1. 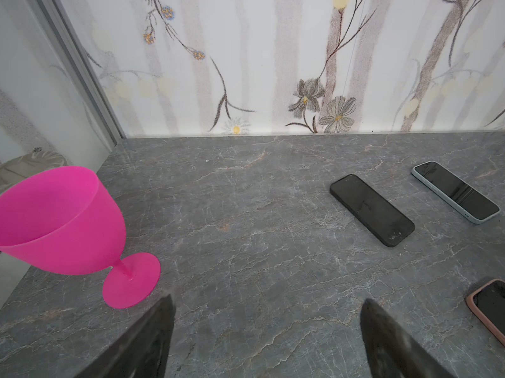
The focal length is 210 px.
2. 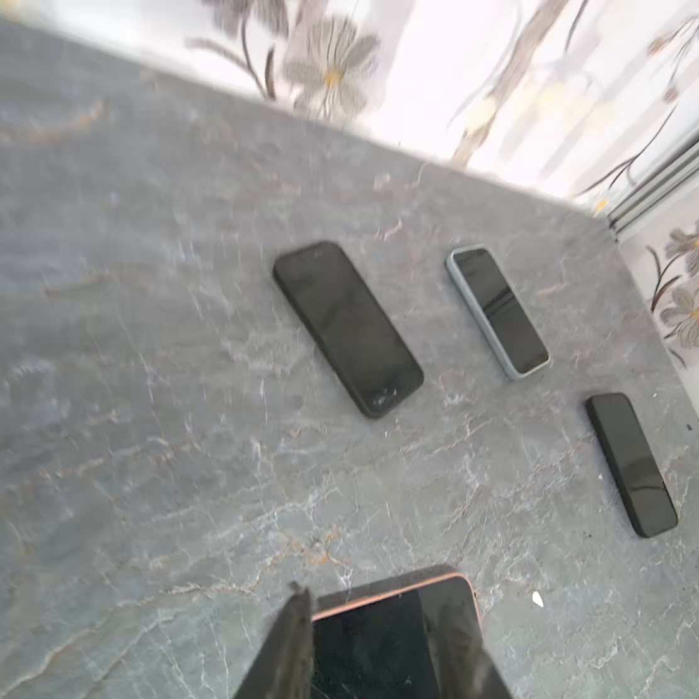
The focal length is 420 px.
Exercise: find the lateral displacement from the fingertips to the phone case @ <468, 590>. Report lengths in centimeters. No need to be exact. right by 7 centimetres
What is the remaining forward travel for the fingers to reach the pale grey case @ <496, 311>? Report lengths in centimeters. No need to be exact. 38 centimetres
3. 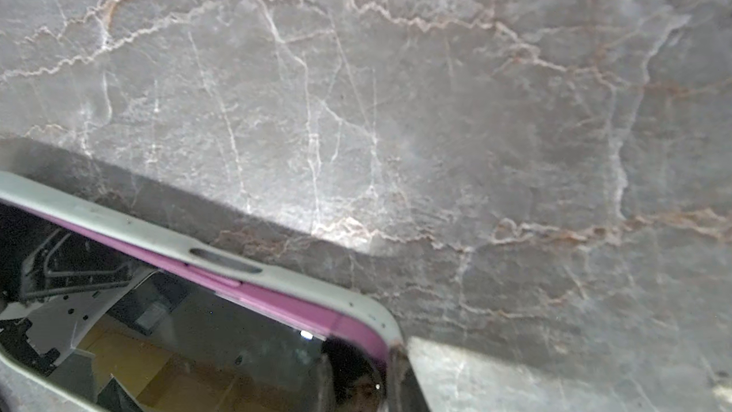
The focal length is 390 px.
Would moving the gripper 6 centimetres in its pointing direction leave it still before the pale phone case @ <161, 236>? no
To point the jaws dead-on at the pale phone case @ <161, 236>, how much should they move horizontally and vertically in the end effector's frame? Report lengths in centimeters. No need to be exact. left by 6 centimetres / up by 2 centimetres
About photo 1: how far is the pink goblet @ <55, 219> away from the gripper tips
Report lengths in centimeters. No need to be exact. 24 centimetres
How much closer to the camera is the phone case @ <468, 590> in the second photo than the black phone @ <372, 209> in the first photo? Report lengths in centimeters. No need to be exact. 7 centimetres
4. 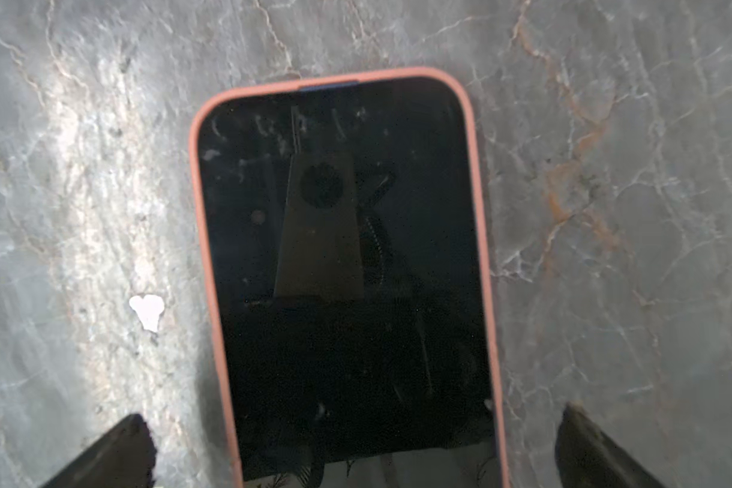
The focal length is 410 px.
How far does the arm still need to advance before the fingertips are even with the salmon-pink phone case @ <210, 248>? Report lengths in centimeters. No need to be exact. 3 centimetres
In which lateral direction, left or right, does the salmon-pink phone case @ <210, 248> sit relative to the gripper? left
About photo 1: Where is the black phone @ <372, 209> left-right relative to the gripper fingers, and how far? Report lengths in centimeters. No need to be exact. right by 20 centimetres
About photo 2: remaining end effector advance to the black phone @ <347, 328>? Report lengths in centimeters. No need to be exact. 27 centimetres
